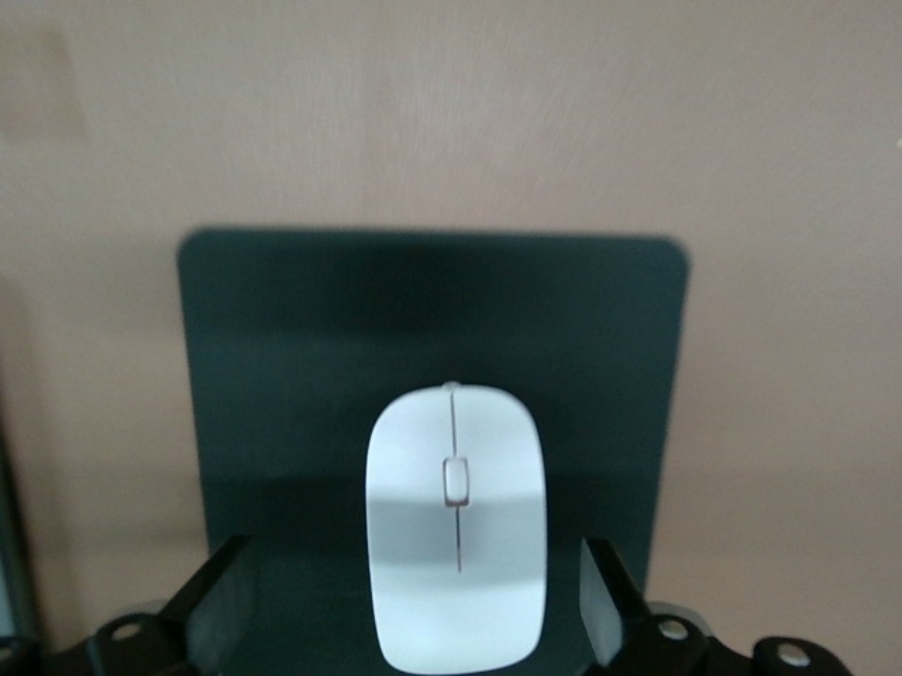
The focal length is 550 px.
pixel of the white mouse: (454, 524)
